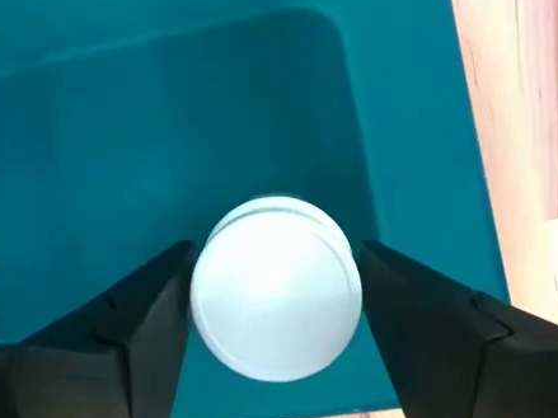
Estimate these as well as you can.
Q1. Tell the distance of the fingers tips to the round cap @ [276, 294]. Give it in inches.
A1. Around 0.8 inches

